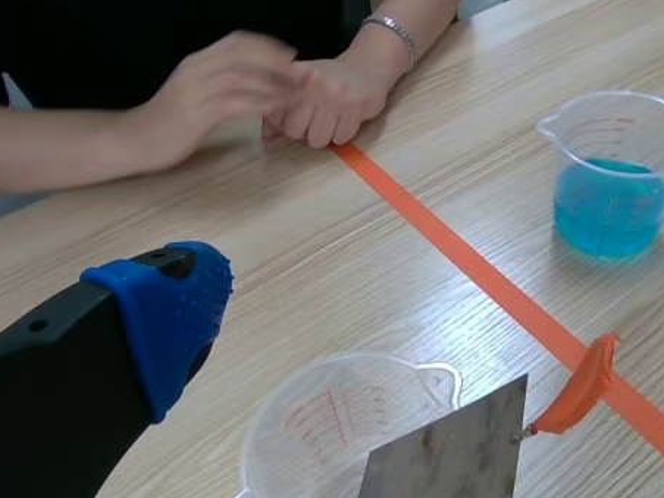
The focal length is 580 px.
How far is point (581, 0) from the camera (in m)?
0.685
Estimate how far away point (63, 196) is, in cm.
49.8
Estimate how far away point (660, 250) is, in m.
0.409
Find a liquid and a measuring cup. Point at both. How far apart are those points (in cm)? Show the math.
Liquid: at (608, 215), depth ≈ 36.8 cm
Measuring cup: at (629, 146), depth ≈ 41.9 cm
Difference across the image ≈ 6.2 cm
Depth difference = 41.9 − 36.8 = 5.1 cm
Distance = √(difference across the image² + depth difference²) = √(6.2² + 5.1²) = 8.0 cm
